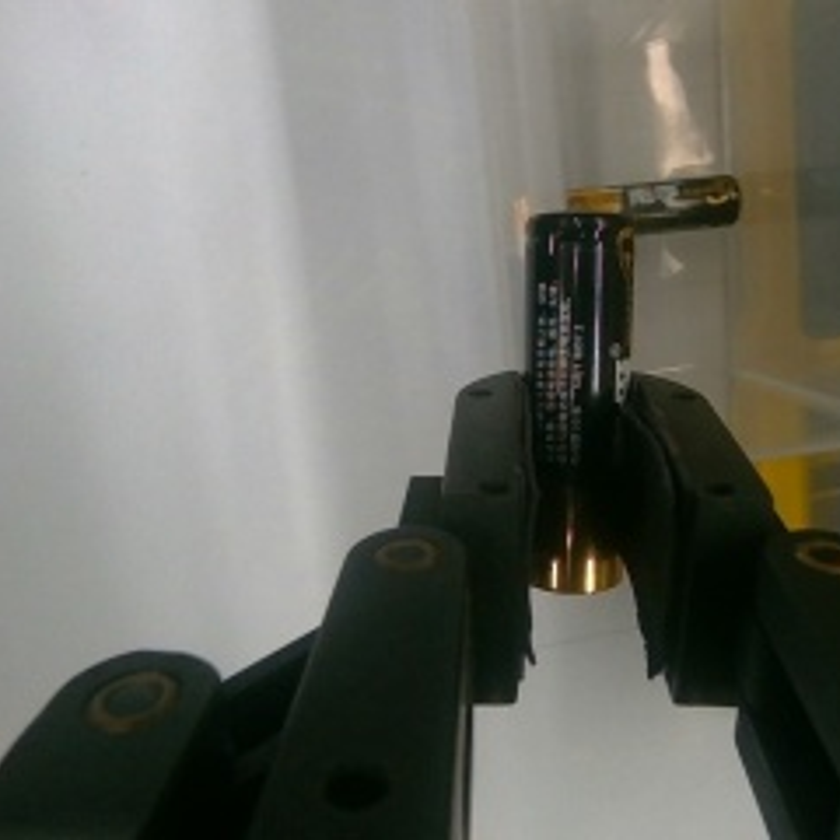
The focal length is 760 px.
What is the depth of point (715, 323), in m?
0.257
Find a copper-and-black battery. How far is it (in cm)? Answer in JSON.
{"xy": [579, 243], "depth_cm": 9.8}
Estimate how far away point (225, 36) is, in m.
0.212
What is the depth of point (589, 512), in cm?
10.5
